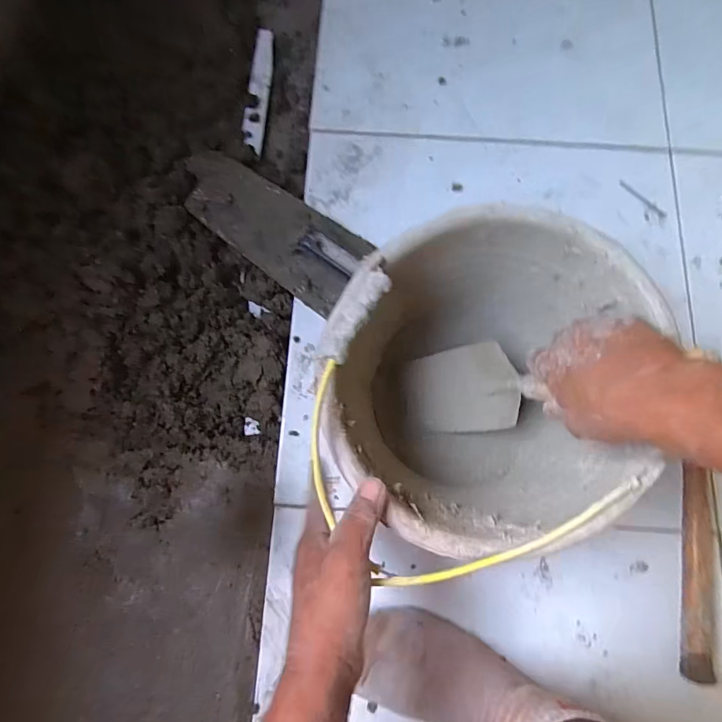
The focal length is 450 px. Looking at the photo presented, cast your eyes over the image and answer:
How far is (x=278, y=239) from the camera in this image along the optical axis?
569 millimetres

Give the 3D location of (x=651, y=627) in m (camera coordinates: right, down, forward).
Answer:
(0.307, 0.282, 0.478)

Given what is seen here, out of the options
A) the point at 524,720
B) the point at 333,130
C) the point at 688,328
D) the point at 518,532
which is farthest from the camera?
the point at 333,130

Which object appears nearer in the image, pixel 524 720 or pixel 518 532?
pixel 518 532

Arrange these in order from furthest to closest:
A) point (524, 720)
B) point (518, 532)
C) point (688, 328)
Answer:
1. point (688, 328)
2. point (524, 720)
3. point (518, 532)

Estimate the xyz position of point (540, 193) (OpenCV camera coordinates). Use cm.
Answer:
(24.0, -22.4, 60.5)

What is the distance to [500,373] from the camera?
453mm

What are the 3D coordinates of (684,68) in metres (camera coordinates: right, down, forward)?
(0.478, -0.432, 0.668)

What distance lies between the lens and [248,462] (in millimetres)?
531

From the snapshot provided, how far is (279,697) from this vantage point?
0.26 meters

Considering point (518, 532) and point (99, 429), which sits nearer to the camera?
point (518, 532)

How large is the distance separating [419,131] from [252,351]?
1.273 feet

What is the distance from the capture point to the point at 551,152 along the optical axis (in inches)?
24.79

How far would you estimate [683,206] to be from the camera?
0.61 meters

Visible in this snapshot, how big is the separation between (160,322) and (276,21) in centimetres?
54.8

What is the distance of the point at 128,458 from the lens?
52.8cm

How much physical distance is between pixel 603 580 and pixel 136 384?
57.5 cm

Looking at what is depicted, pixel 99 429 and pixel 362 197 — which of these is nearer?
pixel 99 429

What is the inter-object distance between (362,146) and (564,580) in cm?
59.3

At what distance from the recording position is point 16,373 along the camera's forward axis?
521mm

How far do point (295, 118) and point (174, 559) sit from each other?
0.63 m

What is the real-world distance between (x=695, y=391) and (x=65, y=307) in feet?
1.95

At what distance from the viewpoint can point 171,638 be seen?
19.22 inches
